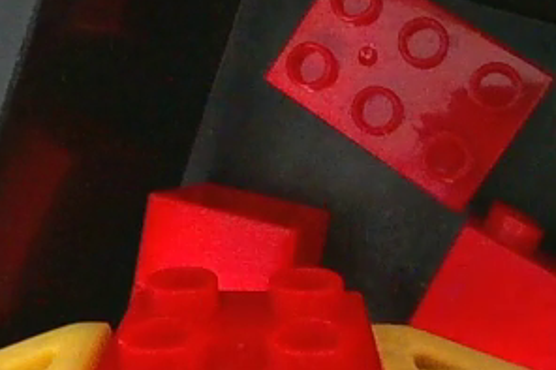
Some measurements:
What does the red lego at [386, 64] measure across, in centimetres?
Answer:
Approx. 3.0 centimetres
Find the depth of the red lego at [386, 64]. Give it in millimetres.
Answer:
Approx. 144 millimetres
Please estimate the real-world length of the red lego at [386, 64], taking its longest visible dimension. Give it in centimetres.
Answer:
Approx. 4.5 centimetres
